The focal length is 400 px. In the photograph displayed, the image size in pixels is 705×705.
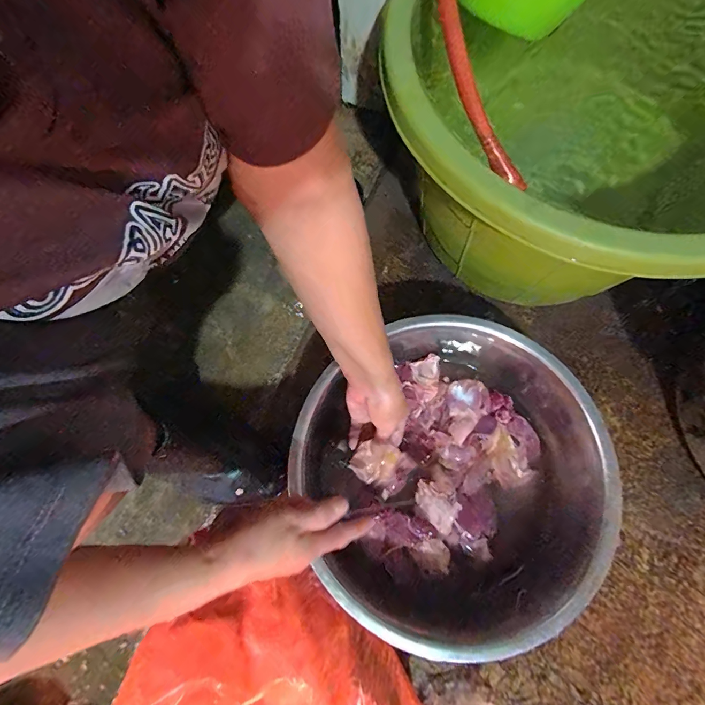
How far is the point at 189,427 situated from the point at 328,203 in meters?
0.351

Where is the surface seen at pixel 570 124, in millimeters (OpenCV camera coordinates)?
(278, -291, 506)

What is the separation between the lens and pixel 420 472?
1.762 feet

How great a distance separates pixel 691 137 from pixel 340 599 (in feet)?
2.104

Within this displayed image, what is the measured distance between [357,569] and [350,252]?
0.384 metres

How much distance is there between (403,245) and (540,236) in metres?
0.329

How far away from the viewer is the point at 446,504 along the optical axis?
524 mm

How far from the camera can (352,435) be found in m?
0.516

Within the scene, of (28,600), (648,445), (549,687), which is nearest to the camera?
(28,600)

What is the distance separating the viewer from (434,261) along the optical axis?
0.666 meters

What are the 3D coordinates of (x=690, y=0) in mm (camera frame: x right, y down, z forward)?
(384, -400, 451)

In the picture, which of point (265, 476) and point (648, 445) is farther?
point (648, 445)

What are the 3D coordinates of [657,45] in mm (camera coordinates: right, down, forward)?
(358, -361, 466)

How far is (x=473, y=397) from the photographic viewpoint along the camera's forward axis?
561 mm

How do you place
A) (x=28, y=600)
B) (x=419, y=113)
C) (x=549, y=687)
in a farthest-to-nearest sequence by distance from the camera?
1. (x=549, y=687)
2. (x=419, y=113)
3. (x=28, y=600)

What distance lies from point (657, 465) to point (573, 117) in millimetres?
488

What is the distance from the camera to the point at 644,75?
475mm

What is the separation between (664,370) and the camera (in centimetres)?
57.1

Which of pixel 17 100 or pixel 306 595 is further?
pixel 306 595

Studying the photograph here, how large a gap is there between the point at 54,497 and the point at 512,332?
0.469 meters

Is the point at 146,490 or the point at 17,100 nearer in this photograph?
the point at 17,100

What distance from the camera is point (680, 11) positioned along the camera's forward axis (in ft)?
1.493

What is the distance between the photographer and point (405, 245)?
66.3 cm
